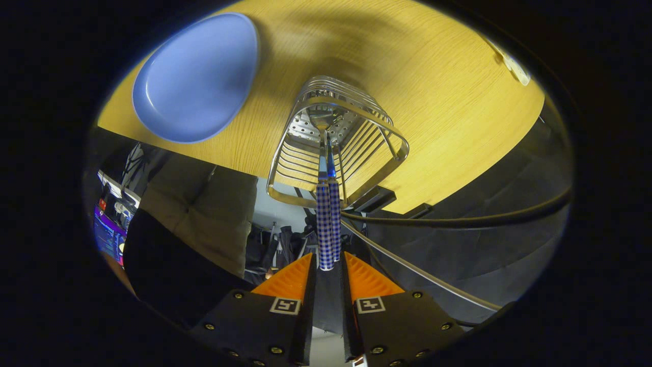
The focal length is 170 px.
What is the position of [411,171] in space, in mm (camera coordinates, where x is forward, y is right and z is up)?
(272, 146, 38)

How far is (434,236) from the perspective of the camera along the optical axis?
679 millimetres

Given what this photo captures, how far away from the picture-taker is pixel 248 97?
0.147 meters

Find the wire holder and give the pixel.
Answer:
(335,147)

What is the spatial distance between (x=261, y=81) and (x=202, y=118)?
9.0 cm

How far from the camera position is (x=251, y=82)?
0.371ft

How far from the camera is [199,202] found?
34.4 centimetres

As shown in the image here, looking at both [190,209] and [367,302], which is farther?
[190,209]

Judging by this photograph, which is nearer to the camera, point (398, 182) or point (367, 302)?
point (367, 302)

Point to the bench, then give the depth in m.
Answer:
(448, 101), 0.146 m

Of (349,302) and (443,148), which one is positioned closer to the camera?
(349,302)

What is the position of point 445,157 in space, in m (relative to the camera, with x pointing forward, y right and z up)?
(0.237, 0.204, 0.066)

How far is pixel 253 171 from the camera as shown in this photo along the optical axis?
0.836ft

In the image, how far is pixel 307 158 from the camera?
0.233m

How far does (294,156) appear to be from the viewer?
227 millimetres

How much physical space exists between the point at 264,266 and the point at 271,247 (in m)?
0.257

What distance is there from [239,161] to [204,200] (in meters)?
0.245

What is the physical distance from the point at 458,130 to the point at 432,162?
8.5cm

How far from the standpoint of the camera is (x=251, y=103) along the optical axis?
15.6 cm
